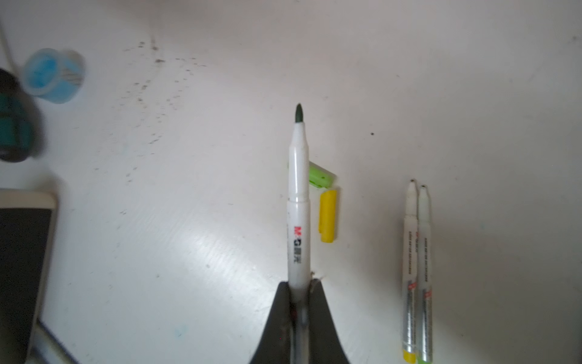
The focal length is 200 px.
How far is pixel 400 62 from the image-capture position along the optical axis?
0.20 m

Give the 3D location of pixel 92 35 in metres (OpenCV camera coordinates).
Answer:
(-0.243, -0.156, 0.240)

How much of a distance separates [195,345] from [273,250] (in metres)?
0.10

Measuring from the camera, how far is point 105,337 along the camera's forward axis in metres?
0.19

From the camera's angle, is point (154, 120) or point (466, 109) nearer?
point (466, 109)

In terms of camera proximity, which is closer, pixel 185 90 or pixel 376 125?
pixel 376 125

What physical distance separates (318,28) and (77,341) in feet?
1.20

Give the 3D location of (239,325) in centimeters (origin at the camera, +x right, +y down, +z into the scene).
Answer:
(-5.1, 12.1, 17.6)

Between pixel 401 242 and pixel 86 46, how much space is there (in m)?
0.39

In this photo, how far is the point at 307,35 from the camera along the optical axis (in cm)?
21.2

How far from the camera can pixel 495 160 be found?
175mm

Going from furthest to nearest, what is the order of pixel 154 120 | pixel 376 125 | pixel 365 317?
pixel 154 120 → pixel 376 125 → pixel 365 317

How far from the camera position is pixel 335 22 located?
0.691ft

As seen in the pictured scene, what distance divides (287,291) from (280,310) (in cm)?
1.1

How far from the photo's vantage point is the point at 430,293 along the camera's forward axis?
16.1 centimetres

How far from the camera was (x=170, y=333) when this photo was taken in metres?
0.18

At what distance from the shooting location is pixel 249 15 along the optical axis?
0.729ft
